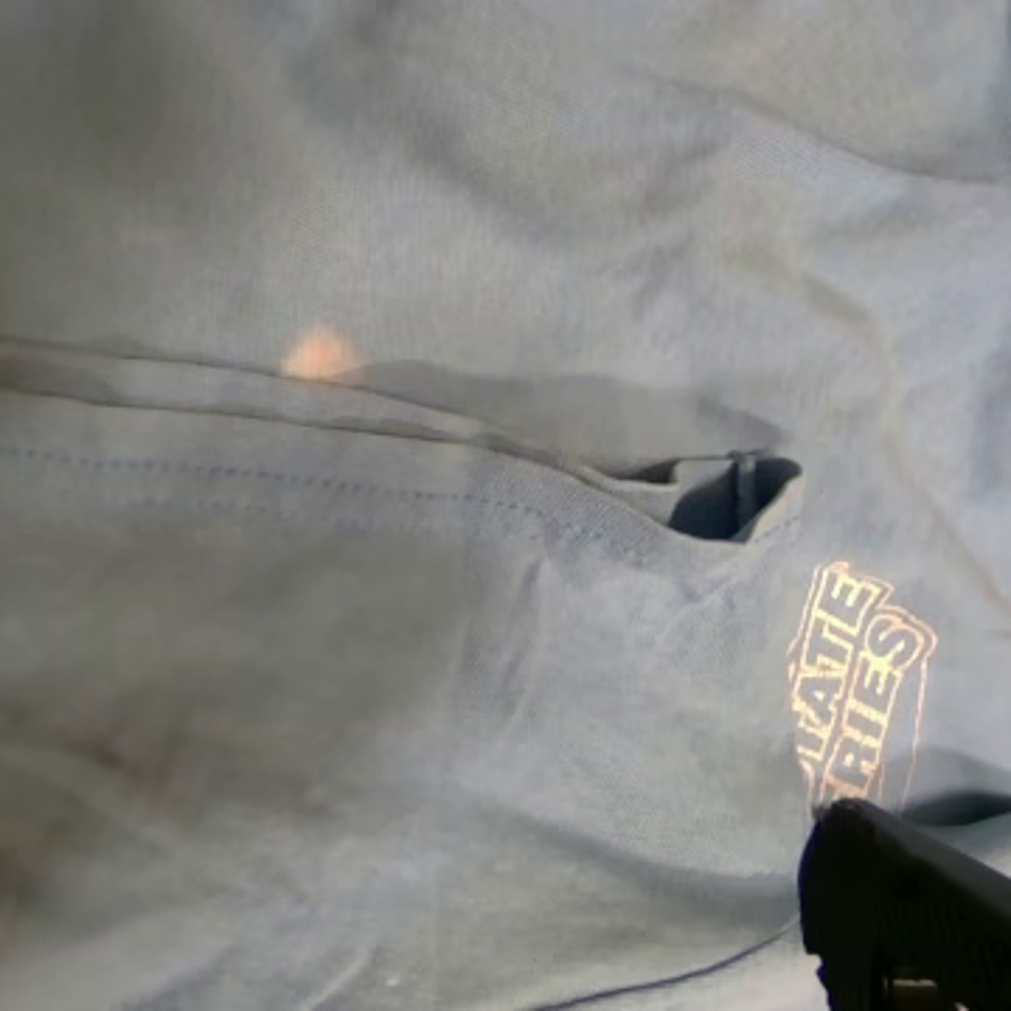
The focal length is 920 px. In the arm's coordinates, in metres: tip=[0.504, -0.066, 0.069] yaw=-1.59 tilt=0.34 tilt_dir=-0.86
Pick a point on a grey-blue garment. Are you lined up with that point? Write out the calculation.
Grey-blue garment: pixel (172, 355)
Going straight down, the gripper lands at: (268, 598)
Error right in the image ≈ -0.015 m
Error up in the image ≈ 0.045 m
Image right, in the arm's axes = (cos(yaw), sin(yaw)) = (cos(-1.59), sin(-1.59)) = (-0.019, -1.000)
Image up, in the arm's axes = (-sin(yaw), cos(yaw)) = (1.000, -0.019)
Move = error right × image right + error up × image up = -0.015 × (-0.019, -1.000) + 0.045 × (1.000, -0.019) = (0.045, 0.014) m
New position = tip + move = (0.504, -0.066) + (0.045, 0.014) = (0.549, -0.052) m
Length of the move = √(0.045² + 0.014²) = 0.047 m
Lined up (within 0.02 m)? 0.047 ≥ 0.02, so no
